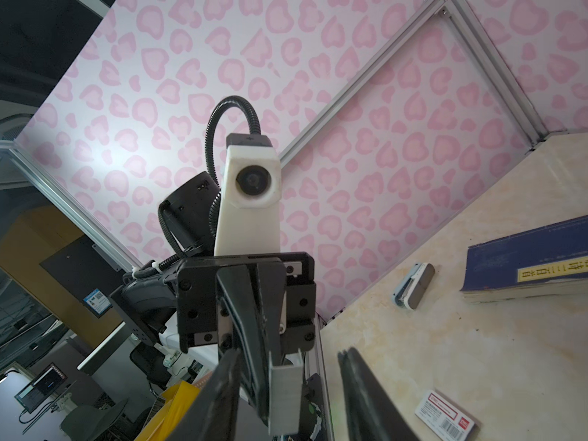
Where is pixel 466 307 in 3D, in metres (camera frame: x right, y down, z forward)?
(0.289, 0.136, 0.421)

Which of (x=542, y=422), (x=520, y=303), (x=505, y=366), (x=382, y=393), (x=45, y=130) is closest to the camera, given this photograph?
(x=382, y=393)

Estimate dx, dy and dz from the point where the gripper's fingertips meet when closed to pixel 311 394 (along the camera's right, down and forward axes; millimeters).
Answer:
(39, 288, 420)

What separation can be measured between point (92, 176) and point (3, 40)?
190.0 cm

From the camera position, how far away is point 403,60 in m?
0.621

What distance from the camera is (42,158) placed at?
0.679m

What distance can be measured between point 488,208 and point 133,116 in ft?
2.942

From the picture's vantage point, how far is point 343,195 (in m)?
0.701

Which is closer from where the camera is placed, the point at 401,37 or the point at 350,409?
the point at 350,409

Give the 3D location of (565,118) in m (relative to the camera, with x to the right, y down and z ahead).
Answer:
(0.603, -0.213, 0.560)

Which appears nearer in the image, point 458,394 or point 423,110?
point 458,394

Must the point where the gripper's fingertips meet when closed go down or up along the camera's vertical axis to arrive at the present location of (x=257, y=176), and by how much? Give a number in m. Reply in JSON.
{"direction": "up", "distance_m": 0.076}

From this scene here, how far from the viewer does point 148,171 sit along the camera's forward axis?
2.249 ft

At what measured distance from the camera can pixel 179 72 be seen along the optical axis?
631 mm

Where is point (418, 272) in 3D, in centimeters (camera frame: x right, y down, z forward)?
(26.2, 10.3, 52.7)

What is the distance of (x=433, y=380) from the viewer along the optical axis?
37.3 cm

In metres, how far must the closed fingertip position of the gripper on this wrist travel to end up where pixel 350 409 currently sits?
0.026

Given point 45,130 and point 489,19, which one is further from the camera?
point 45,130

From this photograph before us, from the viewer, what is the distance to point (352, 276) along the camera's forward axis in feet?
2.468

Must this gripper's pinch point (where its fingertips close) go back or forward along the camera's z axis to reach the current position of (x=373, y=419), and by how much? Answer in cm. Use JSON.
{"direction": "back", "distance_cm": 3.2}

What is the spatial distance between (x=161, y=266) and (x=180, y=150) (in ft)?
1.396

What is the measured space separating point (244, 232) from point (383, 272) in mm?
654

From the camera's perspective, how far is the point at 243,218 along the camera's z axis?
0.584ft

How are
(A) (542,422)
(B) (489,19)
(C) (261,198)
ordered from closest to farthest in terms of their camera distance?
(C) (261,198) < (A) (542,422) < (B) (489,19)

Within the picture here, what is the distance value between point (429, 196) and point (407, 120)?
0.204m

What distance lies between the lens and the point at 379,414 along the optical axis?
0.063 m

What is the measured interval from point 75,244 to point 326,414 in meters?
0.855
